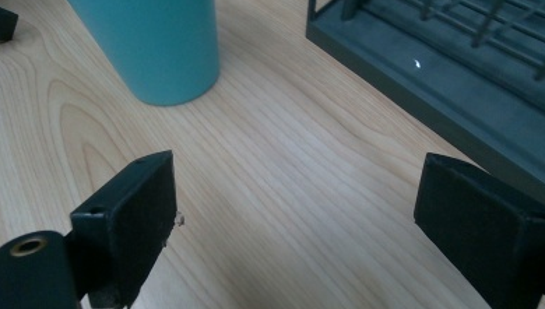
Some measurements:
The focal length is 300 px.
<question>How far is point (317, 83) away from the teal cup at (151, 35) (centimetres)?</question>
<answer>9.9 cm</answer>
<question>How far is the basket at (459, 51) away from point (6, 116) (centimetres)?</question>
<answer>26.4 cm</answer>
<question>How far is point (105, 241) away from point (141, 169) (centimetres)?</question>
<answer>2.1 cm</answer>
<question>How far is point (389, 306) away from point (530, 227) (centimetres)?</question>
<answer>7.1 cm</answer>
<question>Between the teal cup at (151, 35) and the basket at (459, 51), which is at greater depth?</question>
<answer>the basket</answer>
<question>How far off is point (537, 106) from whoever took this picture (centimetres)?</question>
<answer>14.4 cm</answer>
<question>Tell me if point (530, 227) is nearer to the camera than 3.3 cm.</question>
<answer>nope</answer>
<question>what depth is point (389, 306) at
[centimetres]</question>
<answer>11.6 cm</answer>
